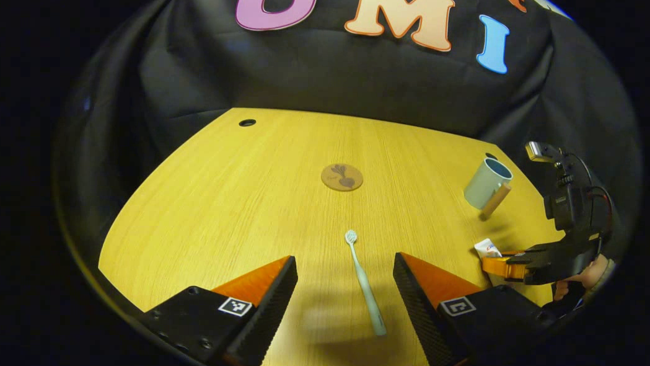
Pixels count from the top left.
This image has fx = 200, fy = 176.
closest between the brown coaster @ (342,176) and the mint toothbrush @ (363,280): the mint toothbrush
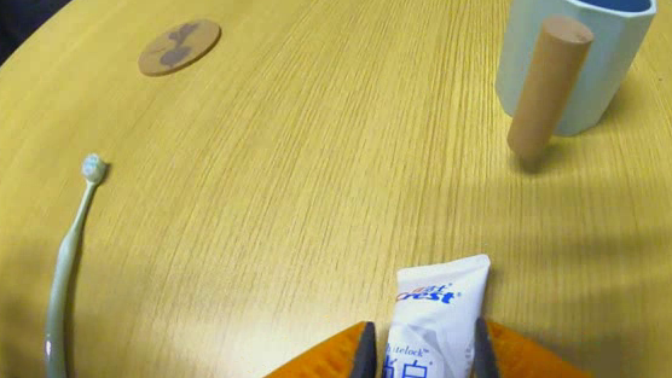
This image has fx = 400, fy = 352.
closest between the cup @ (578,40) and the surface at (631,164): the cup @ (578,40)
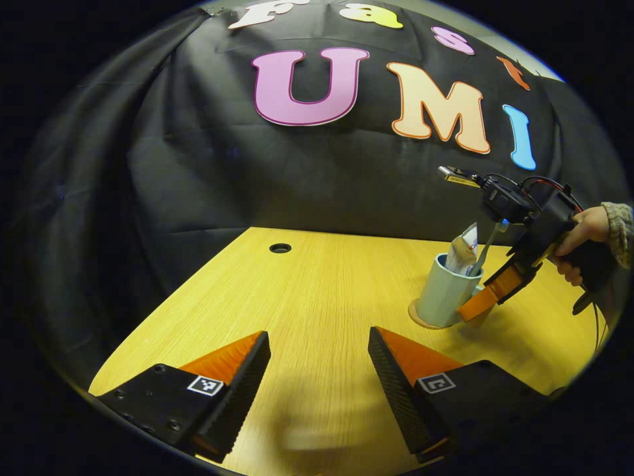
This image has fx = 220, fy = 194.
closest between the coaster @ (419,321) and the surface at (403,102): the coaster @ (419,321)
